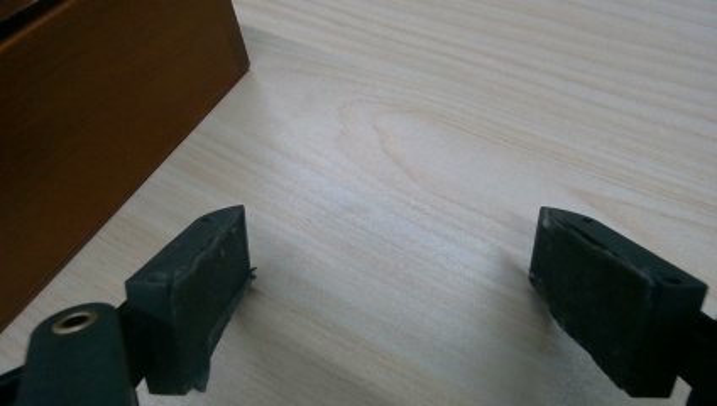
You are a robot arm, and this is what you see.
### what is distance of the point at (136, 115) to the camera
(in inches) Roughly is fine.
4 inches.

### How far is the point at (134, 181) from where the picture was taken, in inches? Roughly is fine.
I'd estimate 5 inches.

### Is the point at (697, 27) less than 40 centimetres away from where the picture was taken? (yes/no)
yes

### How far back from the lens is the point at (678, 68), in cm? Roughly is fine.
It's 14 centimetres away.

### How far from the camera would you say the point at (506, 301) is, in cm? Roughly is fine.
Maybe 10 centimetres.

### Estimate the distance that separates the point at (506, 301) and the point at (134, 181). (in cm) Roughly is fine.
My estimate is 12 centimetres.

